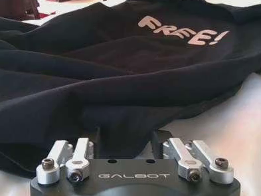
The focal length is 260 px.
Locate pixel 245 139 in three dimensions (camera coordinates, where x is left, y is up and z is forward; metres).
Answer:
(-0.097, -0.035, 0.230)

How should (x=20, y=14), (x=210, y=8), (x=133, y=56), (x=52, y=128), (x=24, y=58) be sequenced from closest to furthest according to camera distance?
(x=52, y=128)
(x=24, y=58)
(x=133, y=56)
(x=210, y=8)
(x=20, y=14)

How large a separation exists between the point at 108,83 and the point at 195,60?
0.181 meters

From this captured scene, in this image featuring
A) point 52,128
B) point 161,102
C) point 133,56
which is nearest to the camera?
point 52,128

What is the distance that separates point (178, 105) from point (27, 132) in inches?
5.47

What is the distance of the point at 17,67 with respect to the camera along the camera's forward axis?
0.310 meters

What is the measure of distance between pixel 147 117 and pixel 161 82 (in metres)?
0.036

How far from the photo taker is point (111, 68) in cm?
30.9

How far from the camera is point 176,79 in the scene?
0.802 ft

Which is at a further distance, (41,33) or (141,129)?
(41,33)

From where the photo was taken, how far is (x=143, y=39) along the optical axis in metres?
0.415

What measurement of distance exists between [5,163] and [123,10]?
375mm

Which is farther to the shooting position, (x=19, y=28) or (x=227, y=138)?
(x=19, y=28)

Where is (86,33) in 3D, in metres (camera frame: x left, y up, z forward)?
(0.072, 0.106, 0.416)

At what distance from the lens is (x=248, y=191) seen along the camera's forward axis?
19.0 centimetres

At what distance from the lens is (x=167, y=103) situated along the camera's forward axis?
248 millimetres

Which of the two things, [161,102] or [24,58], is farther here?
[24,58]

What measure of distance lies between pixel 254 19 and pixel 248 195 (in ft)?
1.245

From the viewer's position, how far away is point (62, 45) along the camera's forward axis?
1.302 ft

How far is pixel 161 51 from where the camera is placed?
396 millimetres

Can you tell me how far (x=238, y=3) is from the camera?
2.060 feet

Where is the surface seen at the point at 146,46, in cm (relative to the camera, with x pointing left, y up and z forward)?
(-2.4, 7.9, 40.0)

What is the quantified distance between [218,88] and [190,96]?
0.120 ft
